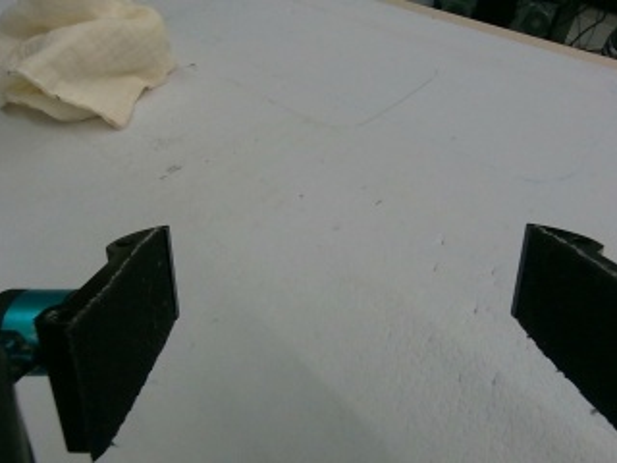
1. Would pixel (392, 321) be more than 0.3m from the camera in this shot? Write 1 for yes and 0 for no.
0
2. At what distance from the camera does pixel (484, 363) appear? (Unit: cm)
Relative to the camera, pixel (484, 363) sits at a depth of 17.2cm.
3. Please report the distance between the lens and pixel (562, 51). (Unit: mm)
Measured from the camera, pixel (562, 51) is 385mm away.
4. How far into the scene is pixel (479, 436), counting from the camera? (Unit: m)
Relative to the camera, pixel (479, 436) sits at a depth of 0.152m.
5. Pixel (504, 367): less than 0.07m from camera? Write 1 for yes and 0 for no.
0
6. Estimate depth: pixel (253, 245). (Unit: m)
Along the camera's viewing axis, pixel (253, 245) is 0.215m out.
